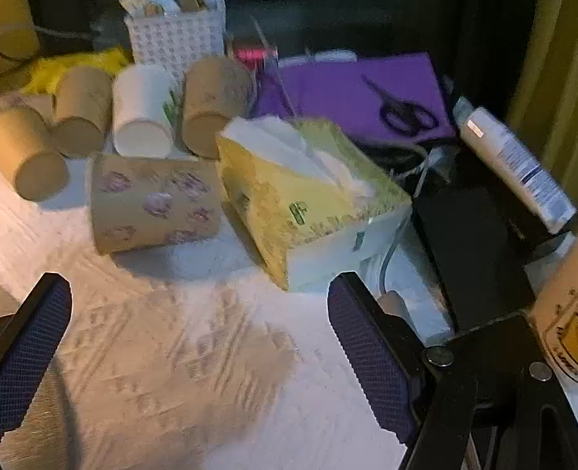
Is the white basket at (177,36) further away from the camera than the point at (178,354)?
(A) Yes (B) No
(A) Yes
i need the depth for the purple folder at (356,99)
(A) 100.0 cm (B) 37.4 cm (C) 61.1 cm
(B) 37.4 cm
How far into the scene is the point at (483,152), counting from the camera?
(A) 29.4 cm (B) 15.5 cm
(A) 29.4 cm
quick q: the point at (464,127) under 19 cm from the cam?
(A) No (B) Yes
(A) No
Tell me the distance from the viewpoint to the patterned cup at (155,203).
(A) 11.5 cm (B) 22.9 cm
(B) 22.9 cm
Let me know the depth of the point at (227,153).
(A) 42.8 cm (B) 27.2 cm
(B) 27.2 cm
distance camera the yellow tissue pack at (305,194)
(A) 69.9 cm (B) 40.2 cm (C) 13.3 cm (D) 23.1 cm
(D) 23.1 cm
